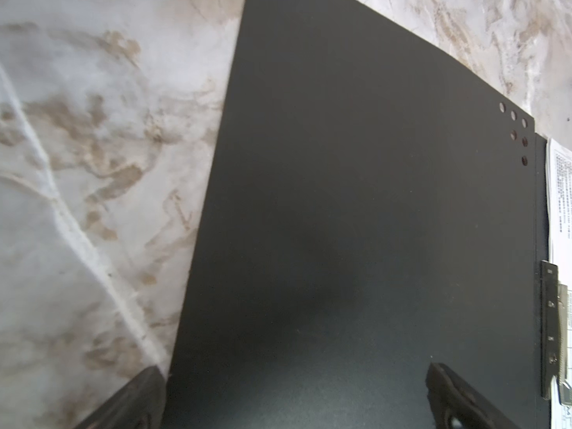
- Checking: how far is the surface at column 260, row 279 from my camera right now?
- approx. 11.2 cm
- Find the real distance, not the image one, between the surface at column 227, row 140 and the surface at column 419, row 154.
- approx. 11.6 cm
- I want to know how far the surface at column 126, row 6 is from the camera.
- approx. 10.9 cm
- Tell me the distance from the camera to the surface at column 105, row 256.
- approx. 9.3 cm
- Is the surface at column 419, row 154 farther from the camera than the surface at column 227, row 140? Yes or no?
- yes
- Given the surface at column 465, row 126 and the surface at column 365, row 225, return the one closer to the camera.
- the surface at column 365, row 225
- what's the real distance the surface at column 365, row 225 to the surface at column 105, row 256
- approx. 11.4 cm
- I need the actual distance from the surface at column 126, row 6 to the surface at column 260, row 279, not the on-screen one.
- approx. 11.3 cm
